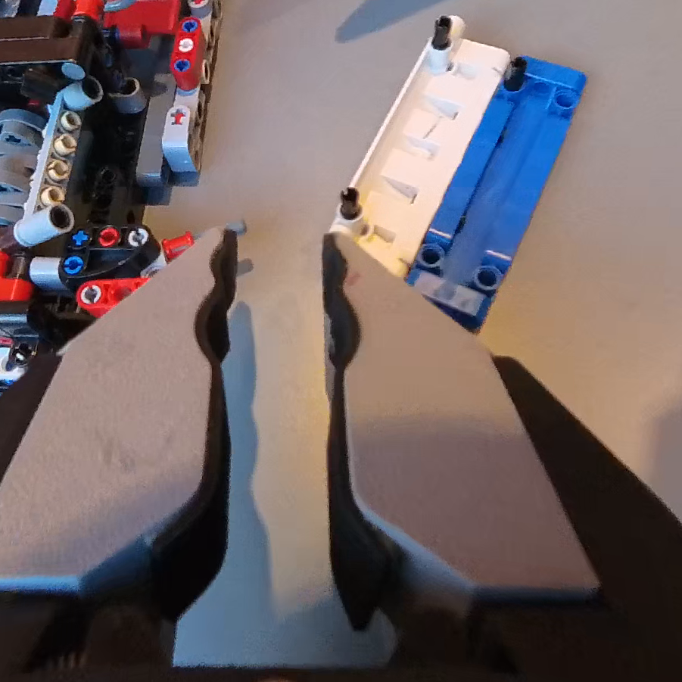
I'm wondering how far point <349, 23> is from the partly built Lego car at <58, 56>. Looks like 10.7 centimeters.
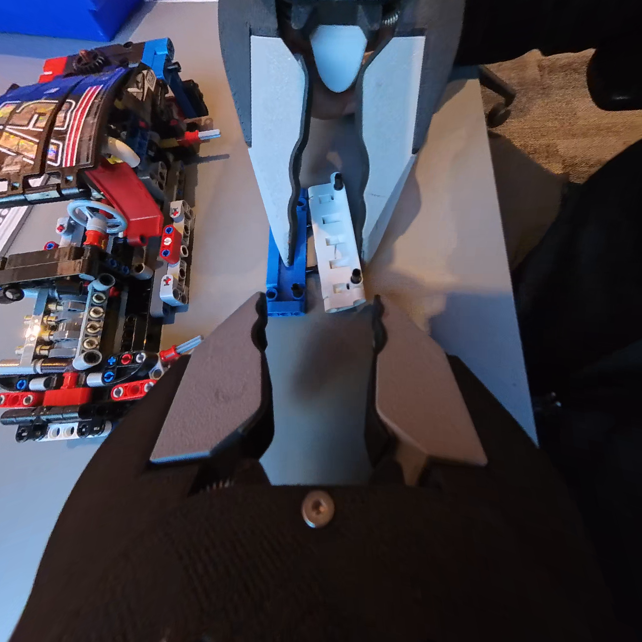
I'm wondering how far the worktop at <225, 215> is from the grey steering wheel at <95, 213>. Looks like 7.5 centimeters.
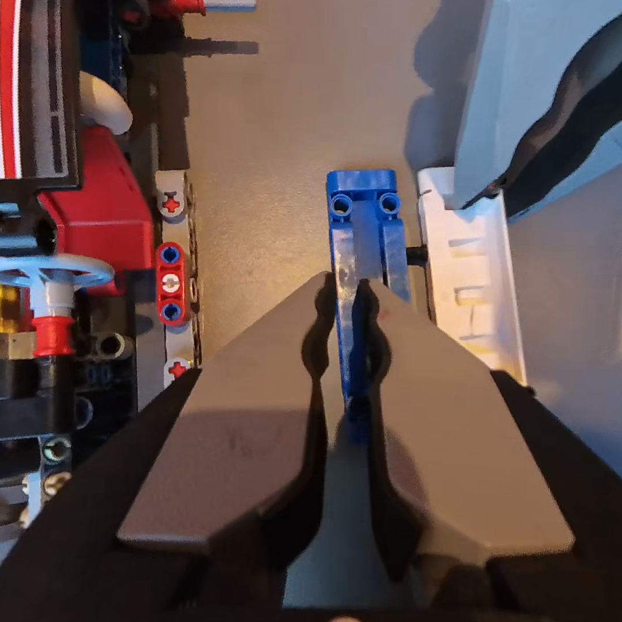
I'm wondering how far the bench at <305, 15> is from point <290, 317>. Looks like 12.0 centimeters.
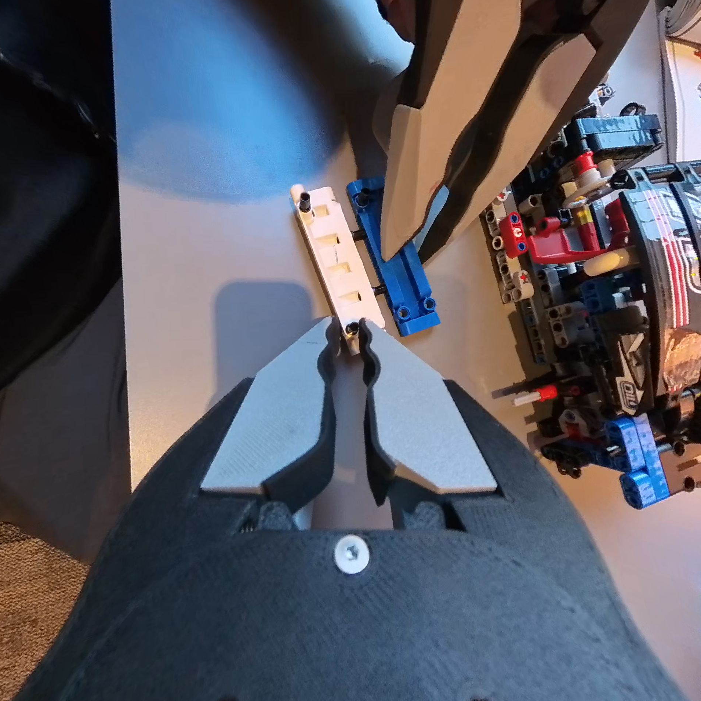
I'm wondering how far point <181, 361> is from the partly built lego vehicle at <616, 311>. Looks like 19.4 centimeters.
